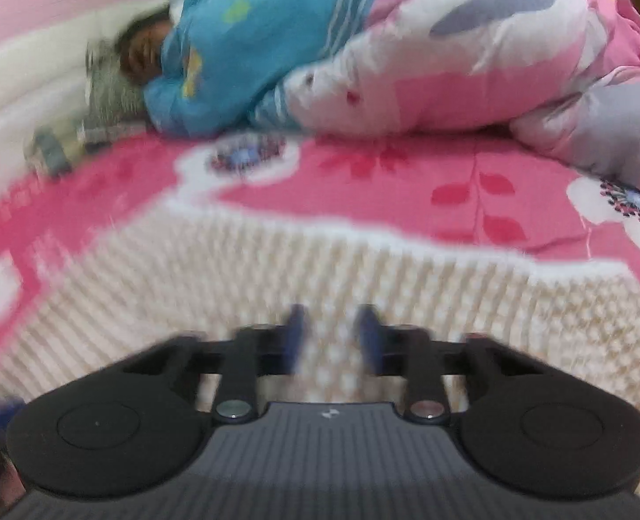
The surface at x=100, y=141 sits 59.6 cm from the camera.
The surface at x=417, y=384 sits 6.7 cm from the camera.
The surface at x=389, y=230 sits 30.2 cm from the camera.
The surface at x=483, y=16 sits 26.9 cm from the camera.
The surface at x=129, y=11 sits 74.8 cm from the camera.
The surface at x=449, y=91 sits 33.8 cm from the camera.
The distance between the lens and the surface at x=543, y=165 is 35.7 cm.
